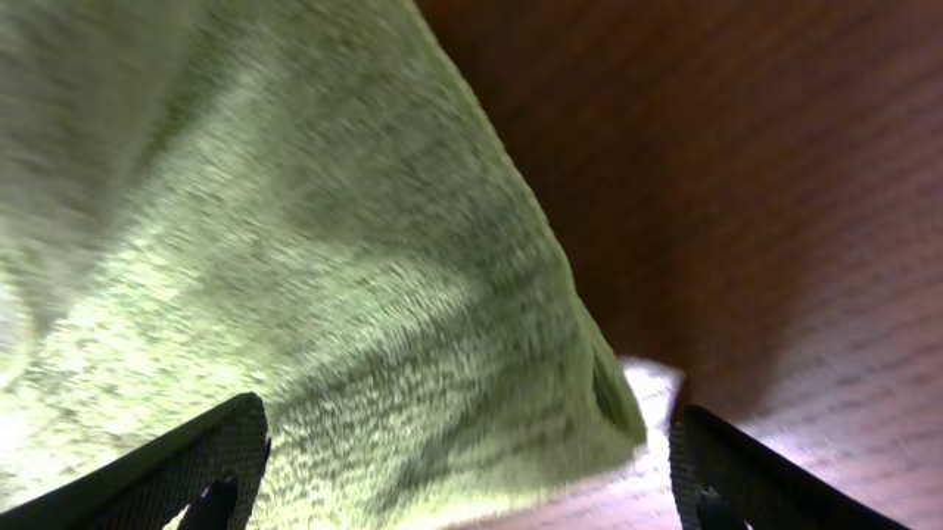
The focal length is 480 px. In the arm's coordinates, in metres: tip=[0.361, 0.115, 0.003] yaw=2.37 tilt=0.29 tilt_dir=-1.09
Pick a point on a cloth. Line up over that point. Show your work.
Cloth: pixel (276, 236)
Where the gripper would land: (466, 438)
Gap right in the picture ~ -0.043 m
Gap up in the picture ~ 0.036 m
Picture right, in the arm's axes = (cos(yaw), sin(yaw)) = (cos(2.37), sin(2.37)) = (-0.717, 0.697)
Picture up, in the arm's axes = (-sin(yaw), cos(yaw)) = (-0.697, -0.717)
Move = gap right * picture right + gap up * picture up = -0.043 * (-0.717, 0.697) + 0.036 * (-0.697, -0.717) = (0.006, -0.056) m
Goal = tip + move = (0.361, 0.115) + (0.006, -0.056) = (0.367, 0.059) m
Length of the move = sqrt(0.006**2 + (-0.056)**2) = 0.056 m
Already lined up (within 0.02 m)? 0.056 >= 0.02, so no
